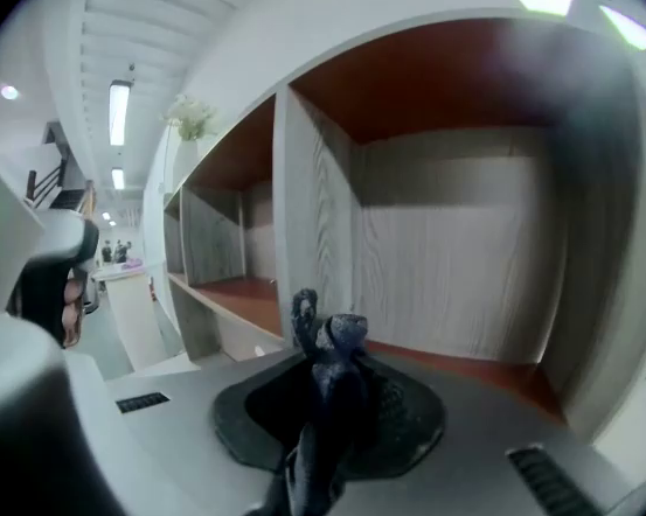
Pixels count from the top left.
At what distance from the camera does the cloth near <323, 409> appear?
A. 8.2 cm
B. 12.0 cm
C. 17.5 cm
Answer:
A
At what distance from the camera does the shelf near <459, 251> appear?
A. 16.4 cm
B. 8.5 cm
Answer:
A
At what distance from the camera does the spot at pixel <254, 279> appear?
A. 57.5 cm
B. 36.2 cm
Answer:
B
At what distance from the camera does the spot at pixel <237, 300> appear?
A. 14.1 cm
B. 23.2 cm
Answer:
B
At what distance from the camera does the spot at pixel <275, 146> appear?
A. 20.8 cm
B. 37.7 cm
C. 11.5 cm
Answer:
C
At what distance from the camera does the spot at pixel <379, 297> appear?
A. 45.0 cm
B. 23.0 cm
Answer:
B
